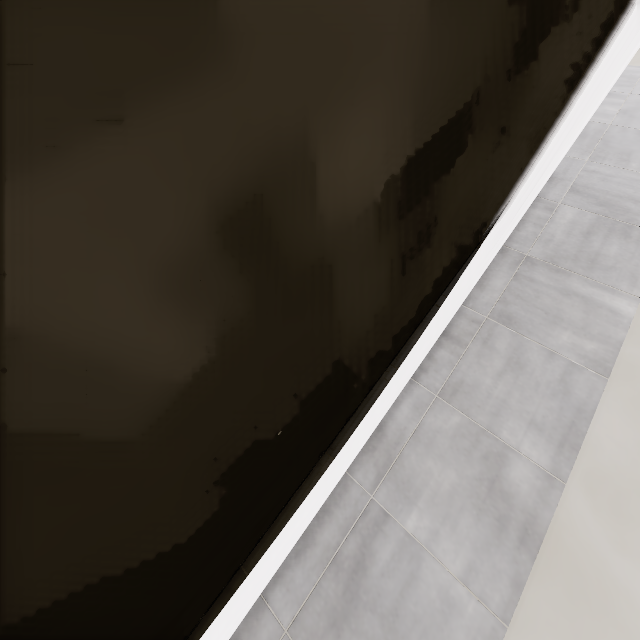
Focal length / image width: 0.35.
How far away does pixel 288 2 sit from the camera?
87 mm

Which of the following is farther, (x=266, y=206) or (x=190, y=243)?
(x=266, y=206)

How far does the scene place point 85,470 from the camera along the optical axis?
12.7 cm

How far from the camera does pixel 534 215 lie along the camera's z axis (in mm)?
1388

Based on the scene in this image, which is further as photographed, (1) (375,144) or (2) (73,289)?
(1) (375,144)

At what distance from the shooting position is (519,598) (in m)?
0.730

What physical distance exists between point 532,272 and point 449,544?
4.023ft

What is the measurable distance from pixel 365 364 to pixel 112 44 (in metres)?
0.596

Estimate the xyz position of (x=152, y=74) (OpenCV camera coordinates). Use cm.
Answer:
(-4.8, -7.0, 7.1)

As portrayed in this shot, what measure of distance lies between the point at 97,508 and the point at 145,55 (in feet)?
0.723

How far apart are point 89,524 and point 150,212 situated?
19.2 cm

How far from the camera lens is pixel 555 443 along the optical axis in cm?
89.1

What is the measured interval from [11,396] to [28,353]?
18 mm

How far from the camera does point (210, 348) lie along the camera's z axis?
15.0 centimetres

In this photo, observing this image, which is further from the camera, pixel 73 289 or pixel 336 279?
pixel 336 279

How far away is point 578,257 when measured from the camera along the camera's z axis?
48.32 inches

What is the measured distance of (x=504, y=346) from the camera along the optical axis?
107.5 cm

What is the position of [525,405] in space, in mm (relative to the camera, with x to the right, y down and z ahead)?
(797, 332, 960)

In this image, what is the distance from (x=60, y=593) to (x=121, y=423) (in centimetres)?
15.1

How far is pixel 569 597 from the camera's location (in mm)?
718

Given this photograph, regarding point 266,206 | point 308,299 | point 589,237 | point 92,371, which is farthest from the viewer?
point 589,237

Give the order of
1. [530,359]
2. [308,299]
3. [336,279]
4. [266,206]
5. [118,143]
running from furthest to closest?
[530,359], [336,279], [308,299], [266,206], [118,143]

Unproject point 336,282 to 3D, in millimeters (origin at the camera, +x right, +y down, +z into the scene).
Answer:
(16, -36, 236)
